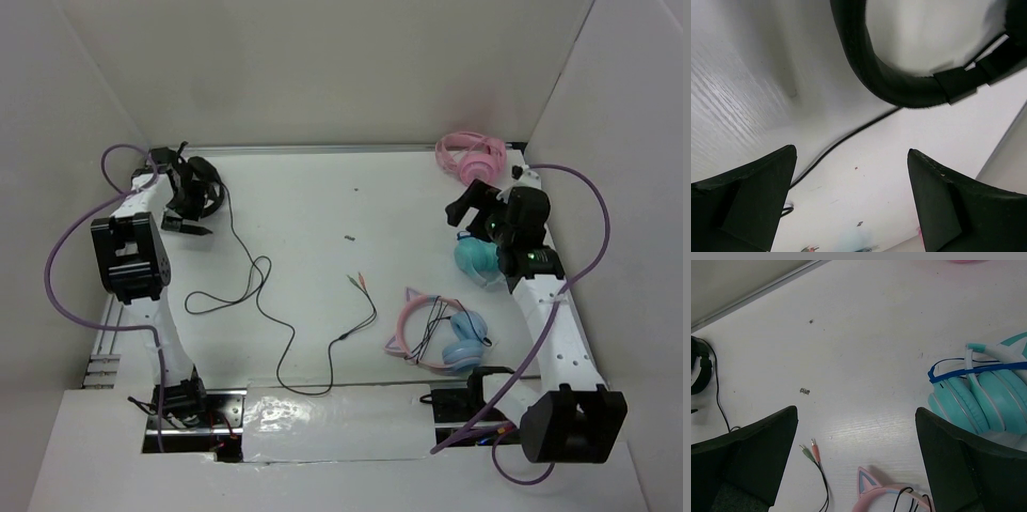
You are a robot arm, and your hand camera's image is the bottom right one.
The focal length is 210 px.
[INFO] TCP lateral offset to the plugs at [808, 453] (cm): left by 10.8
